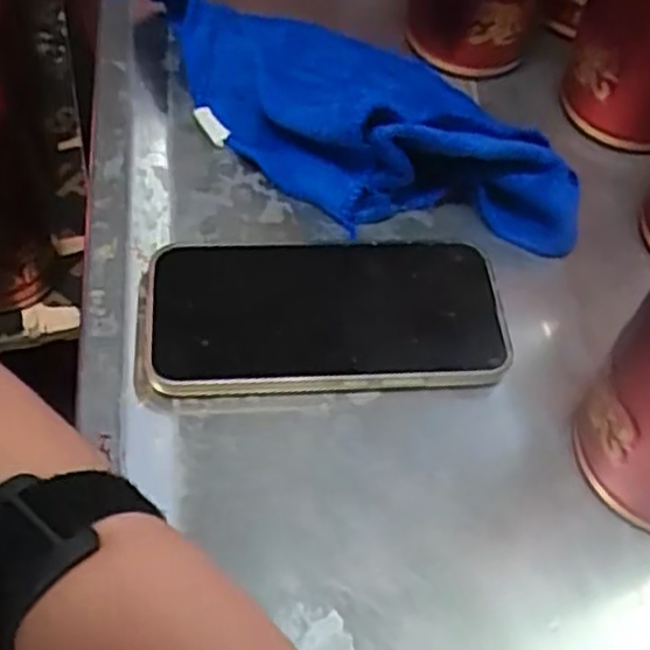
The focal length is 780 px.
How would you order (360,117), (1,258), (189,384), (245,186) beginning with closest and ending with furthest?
(189,384) → (360,117) → (245,186) → (1,258)

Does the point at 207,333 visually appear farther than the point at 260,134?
No

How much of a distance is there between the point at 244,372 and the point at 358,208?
112 millimetres

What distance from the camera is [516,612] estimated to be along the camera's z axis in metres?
0.300

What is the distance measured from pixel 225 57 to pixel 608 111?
207mm

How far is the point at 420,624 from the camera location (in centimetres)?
29.2

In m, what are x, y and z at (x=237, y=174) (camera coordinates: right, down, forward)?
(-0.044, -0.077, 0.398)

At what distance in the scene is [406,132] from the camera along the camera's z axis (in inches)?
14.08

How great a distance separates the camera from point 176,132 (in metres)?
0.412

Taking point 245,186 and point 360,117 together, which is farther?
point 245,186

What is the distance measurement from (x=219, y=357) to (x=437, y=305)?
0.332ft

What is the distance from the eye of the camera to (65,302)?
0.539 m

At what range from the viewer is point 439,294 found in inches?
14.08

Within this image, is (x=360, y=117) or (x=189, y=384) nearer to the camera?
(x=189, y=384)

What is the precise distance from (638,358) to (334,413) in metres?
0.125

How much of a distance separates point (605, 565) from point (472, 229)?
0.566ft

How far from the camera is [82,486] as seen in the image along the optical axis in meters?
0.224

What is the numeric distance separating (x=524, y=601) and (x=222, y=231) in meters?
0.214

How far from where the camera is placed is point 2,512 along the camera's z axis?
0.688 feet

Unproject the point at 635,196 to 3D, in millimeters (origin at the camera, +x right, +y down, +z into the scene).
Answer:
(162, -67, 408)

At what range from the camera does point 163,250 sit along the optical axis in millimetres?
359

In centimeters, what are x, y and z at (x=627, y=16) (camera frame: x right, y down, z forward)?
(15.0, -15.3, 38.8)

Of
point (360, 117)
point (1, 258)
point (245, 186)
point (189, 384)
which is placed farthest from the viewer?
point (1, 258)
